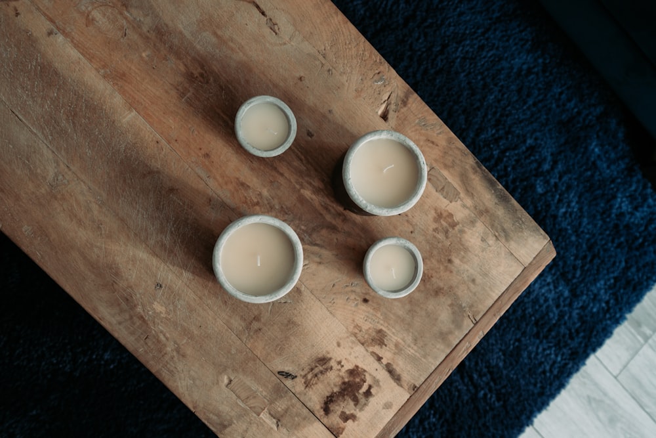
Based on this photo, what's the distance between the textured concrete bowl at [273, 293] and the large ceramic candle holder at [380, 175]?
211 millimeters.

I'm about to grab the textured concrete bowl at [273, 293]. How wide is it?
117 millimeters.

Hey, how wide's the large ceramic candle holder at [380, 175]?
114 millimeters.

